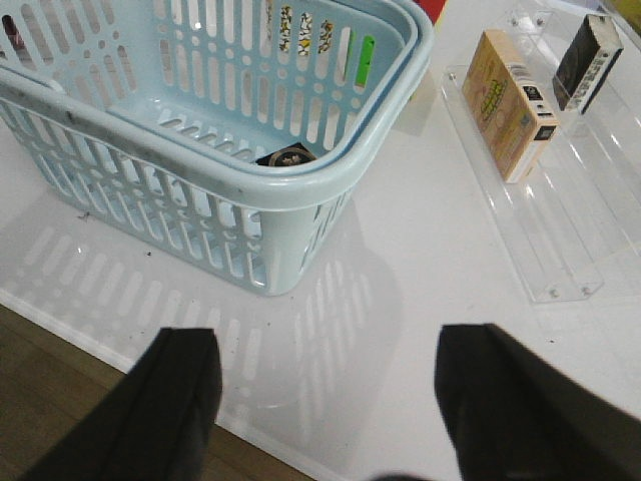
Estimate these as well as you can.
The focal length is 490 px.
> What's the depth to the point at (212, 231)? Report lengths in mm.
around 355 mm
> How much more remote from the camera is the point at (410, 371) than the point at (383, 136)? Report lengths in mm.
around 92 mm
> checking depth order, the point at (371, 213) or the point at (52, 286) nearer the camera?
the point at (52, 286)
> For this image, is the point at (562, 187) less than 200 mm away from the camera?
no
> What's the range from the camera to the point at (572, 309)? Report lengths in mm.
around 446 mm
> The point at (562, 187) and the point at (52, 286): distance? Report lengths in mm.
around 508 mm
